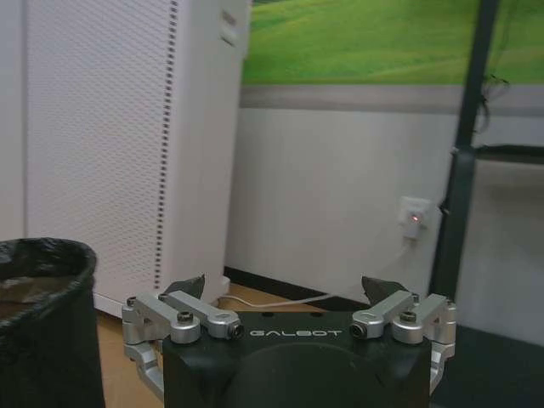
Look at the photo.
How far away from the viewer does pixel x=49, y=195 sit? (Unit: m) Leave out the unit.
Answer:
0.948
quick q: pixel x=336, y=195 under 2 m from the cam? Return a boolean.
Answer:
true
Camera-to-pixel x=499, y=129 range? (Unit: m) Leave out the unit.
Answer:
0.915
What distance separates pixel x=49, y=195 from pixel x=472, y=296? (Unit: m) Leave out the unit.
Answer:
1.270
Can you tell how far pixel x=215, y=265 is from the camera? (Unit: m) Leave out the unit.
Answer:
1.009
